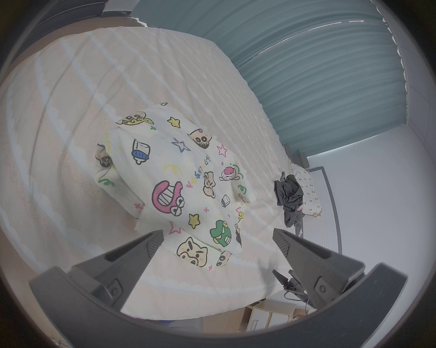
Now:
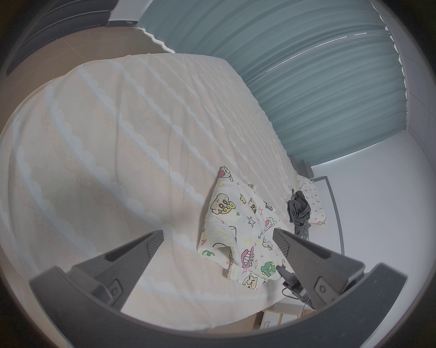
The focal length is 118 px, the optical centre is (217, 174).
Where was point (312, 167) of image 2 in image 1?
[308, 157]
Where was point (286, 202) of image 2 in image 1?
[273, 181]
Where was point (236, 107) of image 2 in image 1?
[211, 73]
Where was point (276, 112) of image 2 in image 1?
[269, 96]
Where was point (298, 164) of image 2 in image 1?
[293, 154]
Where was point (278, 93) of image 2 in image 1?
[270, 76]
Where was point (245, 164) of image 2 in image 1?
[207, 116]
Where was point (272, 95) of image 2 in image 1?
[263, 78]
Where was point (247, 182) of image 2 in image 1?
[206, 133]
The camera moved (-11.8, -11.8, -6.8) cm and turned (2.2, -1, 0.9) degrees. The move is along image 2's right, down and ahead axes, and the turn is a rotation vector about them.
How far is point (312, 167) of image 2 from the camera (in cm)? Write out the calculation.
Match in image 1: (308, 157)
Lens distortion: too large to triangulate
Depth by eye ≈ 169.0 cm
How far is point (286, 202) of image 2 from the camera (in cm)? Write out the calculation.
Match in image 1: (273, 181)
Lens distortion: too large to triangulate
Depth by eye ≈ 66.4 cm
